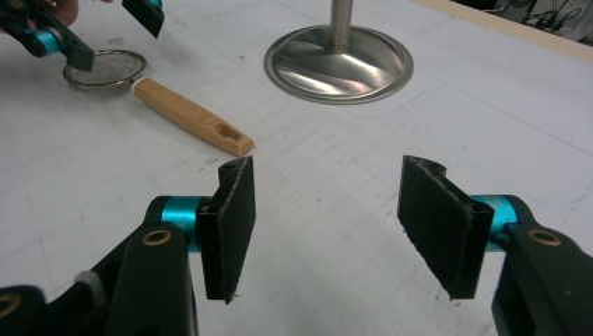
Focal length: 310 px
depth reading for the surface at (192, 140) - 23.9 centimeters
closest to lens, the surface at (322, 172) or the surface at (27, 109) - the surface at (322, 172)
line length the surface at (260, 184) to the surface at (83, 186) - 12.5 centimeters
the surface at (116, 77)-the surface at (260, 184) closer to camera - the surface at (260, 184)
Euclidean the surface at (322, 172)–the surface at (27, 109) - 27.2 centimeters
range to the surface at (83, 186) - 21.2 centimeters
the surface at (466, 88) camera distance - 27.3 centimeters
